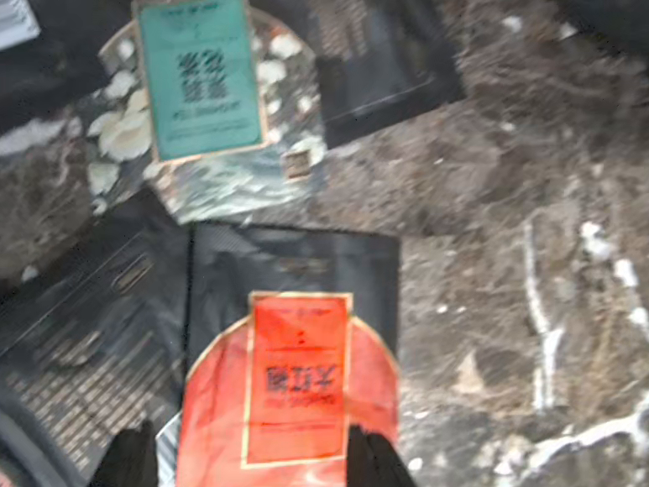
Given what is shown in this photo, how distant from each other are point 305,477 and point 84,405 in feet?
0.25

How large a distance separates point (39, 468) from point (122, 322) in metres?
0.04

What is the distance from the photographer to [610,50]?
0.824ft

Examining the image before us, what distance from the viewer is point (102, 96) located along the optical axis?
165mm

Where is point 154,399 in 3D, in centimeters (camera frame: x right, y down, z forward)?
(-5.4, 4.3, 18.0)

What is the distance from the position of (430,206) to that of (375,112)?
1.58 inches

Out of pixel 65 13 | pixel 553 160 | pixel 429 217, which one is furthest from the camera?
pixel 553 160

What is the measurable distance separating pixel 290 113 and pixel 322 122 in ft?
0.04

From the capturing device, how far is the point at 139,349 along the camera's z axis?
0.18 meters

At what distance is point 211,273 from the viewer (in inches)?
7.28

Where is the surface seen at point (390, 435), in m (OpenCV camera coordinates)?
(0.021, 0.060, 0.215)

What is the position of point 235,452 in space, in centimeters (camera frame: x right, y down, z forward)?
(-3.0, 6.0, 18.9)

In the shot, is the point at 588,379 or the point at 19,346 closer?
the point at 19,346

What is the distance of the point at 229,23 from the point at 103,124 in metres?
0.05

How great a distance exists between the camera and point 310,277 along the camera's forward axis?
20.0 centimetres

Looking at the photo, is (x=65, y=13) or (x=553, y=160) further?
(x=553, y=160)

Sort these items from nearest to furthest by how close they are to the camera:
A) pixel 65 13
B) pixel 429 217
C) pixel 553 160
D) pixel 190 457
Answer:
pixel 65 13, pixel 190 457, pixel 429 217, pixel 553 160

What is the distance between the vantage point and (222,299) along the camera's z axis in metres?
0.19

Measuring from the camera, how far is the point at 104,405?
0.562 ft

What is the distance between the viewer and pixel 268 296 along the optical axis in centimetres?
19.4

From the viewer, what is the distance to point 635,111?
0.26m
